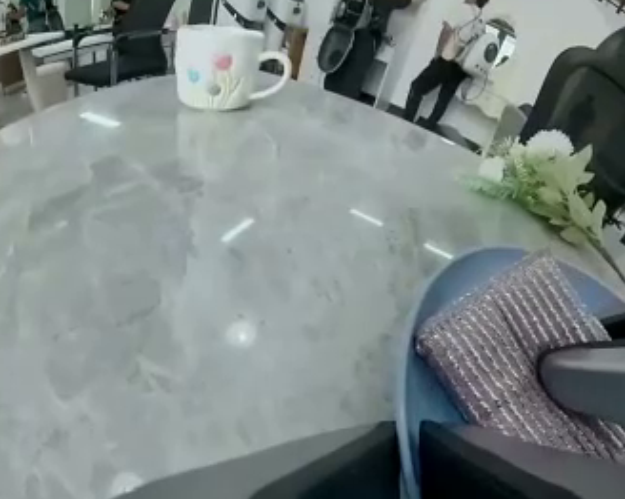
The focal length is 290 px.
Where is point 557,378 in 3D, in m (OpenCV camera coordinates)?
(0.099, 0.054, 0.083)

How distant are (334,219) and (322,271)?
0.054 metres

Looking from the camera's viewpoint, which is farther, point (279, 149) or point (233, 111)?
point (233, 111)

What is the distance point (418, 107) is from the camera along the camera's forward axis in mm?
2753

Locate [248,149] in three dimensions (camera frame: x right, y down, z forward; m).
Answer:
(-0.062, -0.094, 0.278)

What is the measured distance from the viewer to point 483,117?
2613 millimetres

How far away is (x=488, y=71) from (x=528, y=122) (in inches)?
102.38

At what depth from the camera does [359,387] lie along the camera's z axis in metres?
0.122

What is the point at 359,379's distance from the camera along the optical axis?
124 millimetres

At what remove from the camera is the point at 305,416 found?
0.362ft

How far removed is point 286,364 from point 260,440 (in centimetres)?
3.5

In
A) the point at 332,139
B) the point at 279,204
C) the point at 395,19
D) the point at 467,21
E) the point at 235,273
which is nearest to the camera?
the point at 235,273

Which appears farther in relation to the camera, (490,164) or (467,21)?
(467,21)

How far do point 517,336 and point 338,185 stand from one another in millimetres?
191

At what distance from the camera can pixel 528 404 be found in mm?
88

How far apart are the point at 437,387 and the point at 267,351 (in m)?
0.084

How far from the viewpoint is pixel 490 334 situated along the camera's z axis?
0.362ft

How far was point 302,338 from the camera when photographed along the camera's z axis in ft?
0.455

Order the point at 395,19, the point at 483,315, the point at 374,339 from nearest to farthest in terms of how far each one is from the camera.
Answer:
the point at 483,315 → the point at 374,339 → the point at 395,19

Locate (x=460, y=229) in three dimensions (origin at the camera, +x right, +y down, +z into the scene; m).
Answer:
(0.131, -0.021, 0.237)

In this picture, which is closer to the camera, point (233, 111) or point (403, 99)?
point (233, 111)

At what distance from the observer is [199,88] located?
0.320 meters

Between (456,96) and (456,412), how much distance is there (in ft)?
11.047
